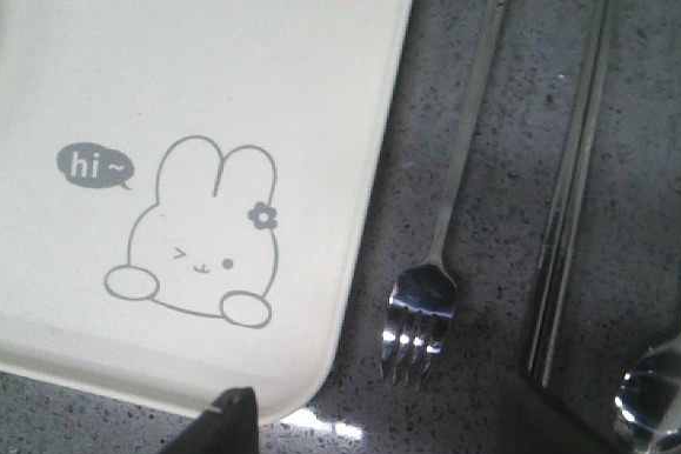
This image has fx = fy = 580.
[request] To get my fingers lined up with the slim metal utensil handle @ x=472, y=87, which way and how far do I move sideways? Give it in cm. Digits only. Positive means right.
[reply] 3.7
[request] How far is the fingertip position from the spoon? Give it in cm. Digits only.
[reply] 15.3
[request] Which one, up or down in the camera frame, makes the tool point straight at the slim metal utensil handle @ x=472, y=87?
[reply] up
[request] What's the distance between the gripper's fingertips and the fork @ x=425, y=293? Give it in cm. Digits only.
[reply] 10.9
[request] Along the approach direction, how far must the gripper still advance to reach the slim metal utensil handle @ x=472, y=87? Give it in cm. Digits only.
[reply] 14.8
